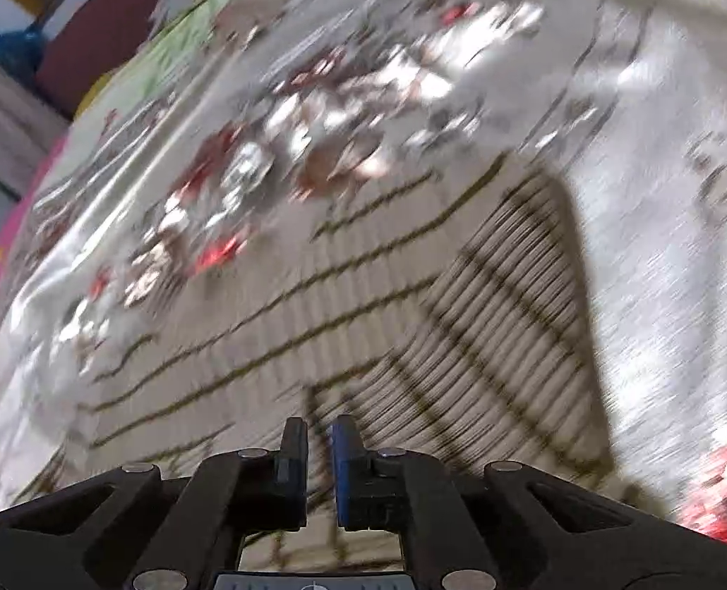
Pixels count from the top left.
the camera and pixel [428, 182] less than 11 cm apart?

no

